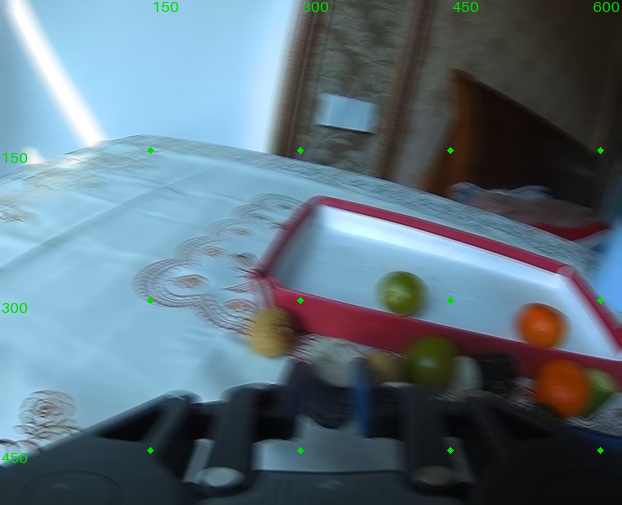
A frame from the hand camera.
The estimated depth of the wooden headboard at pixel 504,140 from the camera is 1.303 m.
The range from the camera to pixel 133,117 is 0.794 m.
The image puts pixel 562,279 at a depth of 0.369 m.
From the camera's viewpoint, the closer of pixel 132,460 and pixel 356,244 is pixel 132,460.
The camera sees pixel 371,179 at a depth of 0.677 m.
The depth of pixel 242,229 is 0.369 m.
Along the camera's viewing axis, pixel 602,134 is 2.009 m out.
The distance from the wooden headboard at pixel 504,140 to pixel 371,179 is 0.971 m.
